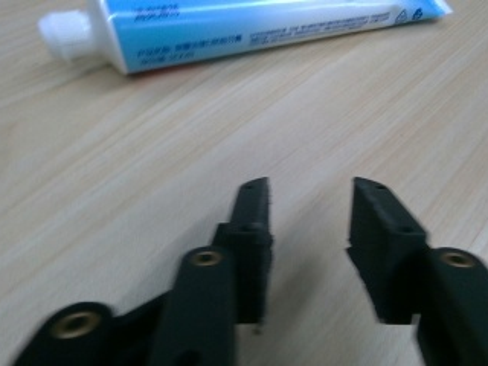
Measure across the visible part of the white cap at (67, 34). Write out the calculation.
Physical span ≈ 1.8 cm
Opposite edges: (45, 40), (90, 29)
Span in the image = √((90 − 45)² + (40 − 29)²) = 46 px
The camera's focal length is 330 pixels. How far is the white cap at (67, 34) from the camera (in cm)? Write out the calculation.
Depth = focal length × physical span / span in the image = 330 × 1.8 / 46 = 12.9 cm
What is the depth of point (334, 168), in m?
0.143
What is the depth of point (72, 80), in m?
0.151
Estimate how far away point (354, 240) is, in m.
0.096
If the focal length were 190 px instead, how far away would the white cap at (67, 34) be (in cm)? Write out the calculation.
Depth = focal length × physical span / span in the image = 190 × 1.8 / 46 = 7.4 cm
